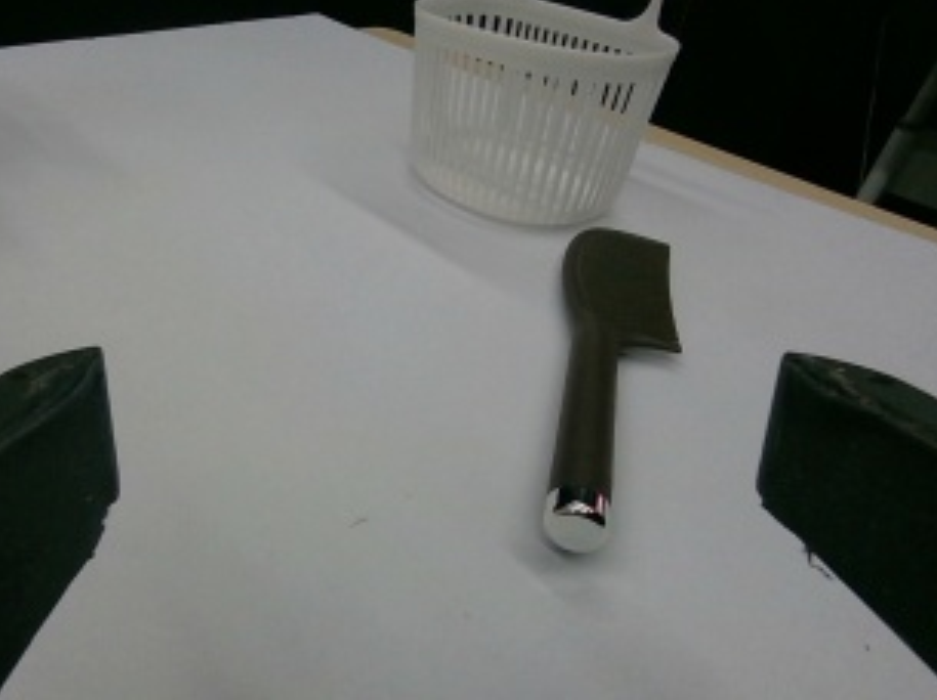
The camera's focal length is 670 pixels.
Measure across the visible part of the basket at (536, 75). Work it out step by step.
True span: about 12.3 cm
Edges: (416, 93), (658, 93)
Apparent span = 658 - 416 = 242 px
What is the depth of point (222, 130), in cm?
43.8
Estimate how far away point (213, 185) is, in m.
0.38
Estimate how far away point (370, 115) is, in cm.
48.2
